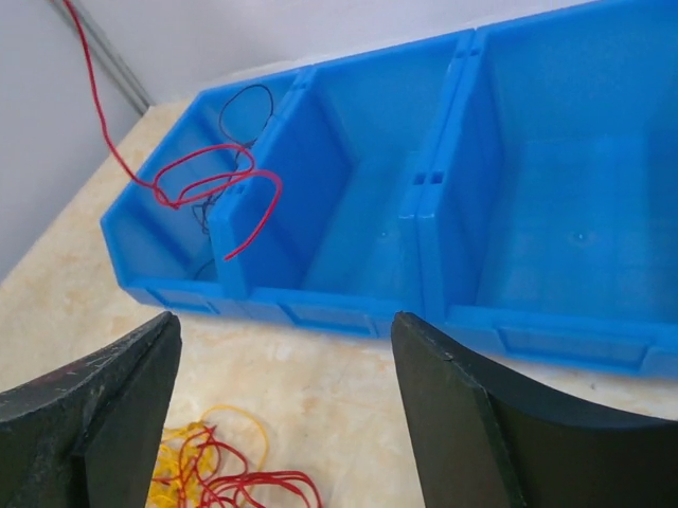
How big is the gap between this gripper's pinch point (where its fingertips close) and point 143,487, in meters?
0.062

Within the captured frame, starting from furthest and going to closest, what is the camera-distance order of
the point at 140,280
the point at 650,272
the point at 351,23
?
the point at 351,23, the point at 140,280, the point at 650,272

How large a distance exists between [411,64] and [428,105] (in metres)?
0.043

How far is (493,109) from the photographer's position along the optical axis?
1.246 ft

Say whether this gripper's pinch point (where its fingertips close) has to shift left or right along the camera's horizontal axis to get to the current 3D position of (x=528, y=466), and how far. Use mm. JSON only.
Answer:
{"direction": "right", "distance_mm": 44}

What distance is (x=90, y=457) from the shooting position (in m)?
0.078

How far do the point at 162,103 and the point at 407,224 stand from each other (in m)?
0.806

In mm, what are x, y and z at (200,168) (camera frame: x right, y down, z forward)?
(-156, -96, 504)

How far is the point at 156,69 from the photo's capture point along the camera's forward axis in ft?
2.751

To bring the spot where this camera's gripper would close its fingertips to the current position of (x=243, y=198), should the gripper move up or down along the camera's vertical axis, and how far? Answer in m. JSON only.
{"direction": "up", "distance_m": 0.064}

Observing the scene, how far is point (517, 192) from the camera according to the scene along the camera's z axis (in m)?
0.395

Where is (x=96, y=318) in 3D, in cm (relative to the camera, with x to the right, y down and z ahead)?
(-28.0, 7.4, 50.4)

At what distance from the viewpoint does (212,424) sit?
357 mm

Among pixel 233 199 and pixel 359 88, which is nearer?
pixel 233 199

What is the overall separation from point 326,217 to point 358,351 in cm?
14.9

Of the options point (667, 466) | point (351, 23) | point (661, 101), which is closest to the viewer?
point (667, 466)

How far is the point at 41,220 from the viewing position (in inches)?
29.35

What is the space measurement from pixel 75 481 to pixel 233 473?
0.917 ft

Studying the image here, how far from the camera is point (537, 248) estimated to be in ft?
1.161

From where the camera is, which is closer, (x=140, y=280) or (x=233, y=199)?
(x=233, y=199)

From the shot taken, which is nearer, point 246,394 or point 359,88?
point 246,394

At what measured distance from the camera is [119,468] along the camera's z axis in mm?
92

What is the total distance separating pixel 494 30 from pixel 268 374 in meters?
0.321

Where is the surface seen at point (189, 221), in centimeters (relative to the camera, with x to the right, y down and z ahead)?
(-16.5, -3.5, 49.0)

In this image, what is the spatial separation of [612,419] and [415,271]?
210mm

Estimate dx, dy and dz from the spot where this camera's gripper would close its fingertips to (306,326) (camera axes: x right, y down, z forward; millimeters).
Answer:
(-9, 35, 207)

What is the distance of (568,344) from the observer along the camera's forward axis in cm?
25.6
